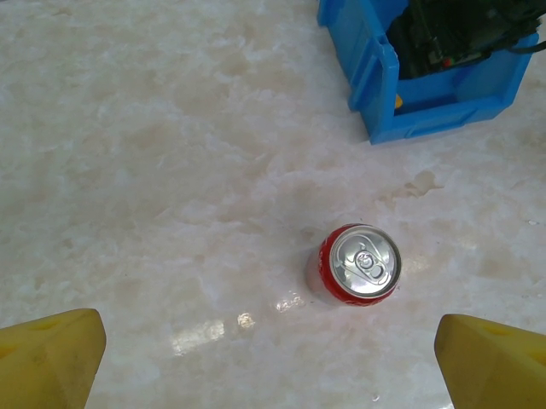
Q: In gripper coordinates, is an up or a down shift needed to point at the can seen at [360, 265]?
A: Down.
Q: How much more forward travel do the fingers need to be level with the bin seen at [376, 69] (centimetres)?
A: 29.3 centimetres.
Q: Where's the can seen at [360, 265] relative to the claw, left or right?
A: Right.
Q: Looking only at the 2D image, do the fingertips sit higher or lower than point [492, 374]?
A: Higher.
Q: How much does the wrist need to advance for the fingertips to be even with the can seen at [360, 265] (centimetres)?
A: 13.6 centimetres.
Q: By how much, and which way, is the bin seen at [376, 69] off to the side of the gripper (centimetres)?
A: Right 10.6 centimetres.
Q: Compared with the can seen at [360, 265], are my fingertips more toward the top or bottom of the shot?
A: Bottom.
